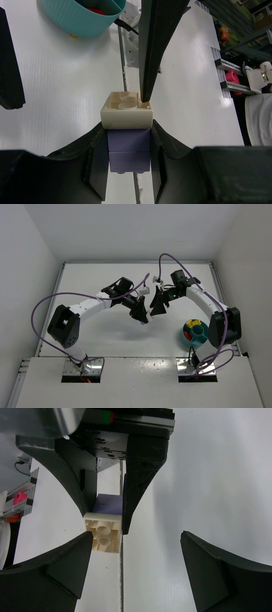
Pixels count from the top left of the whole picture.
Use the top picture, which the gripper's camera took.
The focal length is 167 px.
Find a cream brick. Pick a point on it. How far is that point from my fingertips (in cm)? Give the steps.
Where the fingertips would meet: pixel (129, 122), depth ≈ 14.9 cm
Cream brick: pixel (126, 111), depth ≈ 10.3 cm
Ahead = object depth - fingertip depth = 10.3 - 14.9 = -4.6 cm
Right of the fingertips ≈ 0.0 cm
Down from the fingertips ≈ -1.3 cm
Total distance = √(ahead² + right² + down²) = √((-4.6)² + 0.0² + (-1.3)²) = 4.8 cm
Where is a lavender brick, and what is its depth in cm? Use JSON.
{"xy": [129, 147], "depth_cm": 12.5}
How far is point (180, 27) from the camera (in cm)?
63.3
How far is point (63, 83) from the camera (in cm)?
30.8
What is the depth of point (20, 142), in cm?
24.6
